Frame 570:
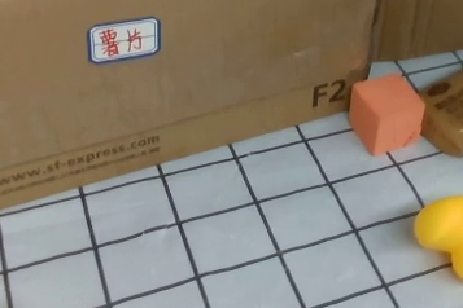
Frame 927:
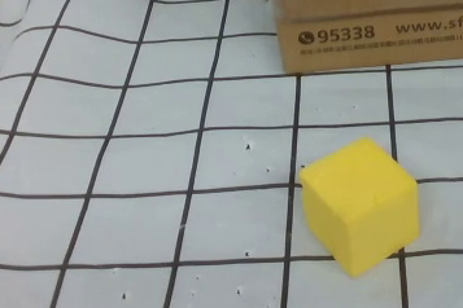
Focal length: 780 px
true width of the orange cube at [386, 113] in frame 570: 50 millimetres.
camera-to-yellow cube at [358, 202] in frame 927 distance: 295 millimetres.
